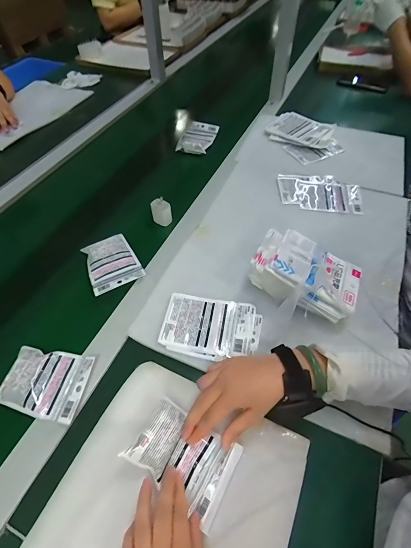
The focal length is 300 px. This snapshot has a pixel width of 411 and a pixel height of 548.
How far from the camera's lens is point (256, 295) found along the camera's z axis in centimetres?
53.3

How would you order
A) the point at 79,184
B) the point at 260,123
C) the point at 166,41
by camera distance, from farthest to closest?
the point at 166,41
the point at 79,184
the point at 260,123

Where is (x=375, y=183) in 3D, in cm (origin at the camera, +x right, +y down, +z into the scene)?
(45.4, -24.2, 80.5)

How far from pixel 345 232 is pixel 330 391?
41.4 centimetres

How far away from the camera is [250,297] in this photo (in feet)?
1.755

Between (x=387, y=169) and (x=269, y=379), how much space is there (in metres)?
0.679

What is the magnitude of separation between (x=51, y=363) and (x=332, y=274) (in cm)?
47.6

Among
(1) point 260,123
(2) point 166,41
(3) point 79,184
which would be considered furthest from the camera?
(2) point 166,41

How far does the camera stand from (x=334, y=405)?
417 mm

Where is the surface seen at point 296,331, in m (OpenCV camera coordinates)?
(0.150, 0.095, 0.499)

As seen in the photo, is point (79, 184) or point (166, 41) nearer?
point (79, 184)

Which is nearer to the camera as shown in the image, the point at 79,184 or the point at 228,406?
the point at 228,406

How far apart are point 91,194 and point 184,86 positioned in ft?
2.994

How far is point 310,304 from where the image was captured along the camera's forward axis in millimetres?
488

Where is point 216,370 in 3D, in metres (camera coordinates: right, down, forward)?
(0.014, 0.129, 0.403)

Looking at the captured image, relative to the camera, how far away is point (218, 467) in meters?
0.382

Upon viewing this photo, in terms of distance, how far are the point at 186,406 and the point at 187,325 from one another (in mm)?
126

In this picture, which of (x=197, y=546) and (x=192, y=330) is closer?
(x=197, y=546)

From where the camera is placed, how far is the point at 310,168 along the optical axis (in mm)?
777

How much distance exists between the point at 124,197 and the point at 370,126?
3.217ft

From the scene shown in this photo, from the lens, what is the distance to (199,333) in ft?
1.611

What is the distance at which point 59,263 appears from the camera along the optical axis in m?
0.792

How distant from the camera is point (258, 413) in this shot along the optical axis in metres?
0.379
